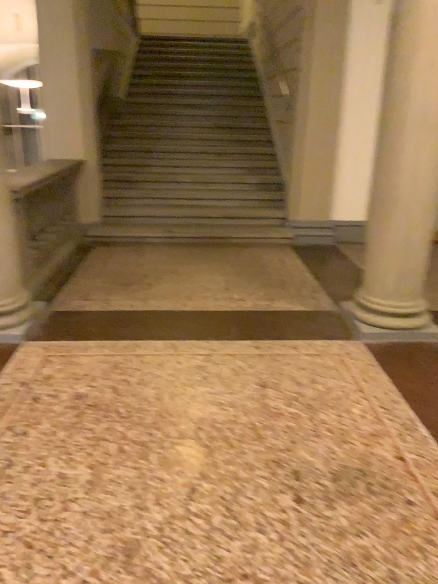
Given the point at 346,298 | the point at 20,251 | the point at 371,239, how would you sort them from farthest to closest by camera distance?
the point at 20,251 → the point at 346,298 → the point at 371,239

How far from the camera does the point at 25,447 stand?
6.89ft

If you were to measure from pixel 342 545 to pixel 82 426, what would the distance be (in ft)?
3.99

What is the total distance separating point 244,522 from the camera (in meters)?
1.75

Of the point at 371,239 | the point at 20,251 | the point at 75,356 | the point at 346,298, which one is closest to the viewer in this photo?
the point at 75,356

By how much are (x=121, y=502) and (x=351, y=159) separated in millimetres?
2423

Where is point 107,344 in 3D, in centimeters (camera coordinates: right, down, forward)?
(-69, 36, 302)

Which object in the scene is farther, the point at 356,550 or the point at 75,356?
the point at 75,356

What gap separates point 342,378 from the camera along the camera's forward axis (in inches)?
107

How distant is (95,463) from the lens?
2.01 metres

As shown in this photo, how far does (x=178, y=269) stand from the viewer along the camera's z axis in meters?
4.48

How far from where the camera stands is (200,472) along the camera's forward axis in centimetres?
198

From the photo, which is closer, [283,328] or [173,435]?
[173,435]

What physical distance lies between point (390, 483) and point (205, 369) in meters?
1.16

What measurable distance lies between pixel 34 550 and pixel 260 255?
3.64 meters

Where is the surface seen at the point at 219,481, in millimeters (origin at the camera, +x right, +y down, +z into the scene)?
(4, 777, 1934)

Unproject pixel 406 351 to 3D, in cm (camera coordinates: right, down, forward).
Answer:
(117, 41, 302)

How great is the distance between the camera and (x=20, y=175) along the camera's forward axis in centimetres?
423

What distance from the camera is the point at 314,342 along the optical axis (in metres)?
3.12

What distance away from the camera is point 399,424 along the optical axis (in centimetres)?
232

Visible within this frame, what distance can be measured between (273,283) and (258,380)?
1.59m

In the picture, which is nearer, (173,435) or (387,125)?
(173,435)

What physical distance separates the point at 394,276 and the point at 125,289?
2.05m
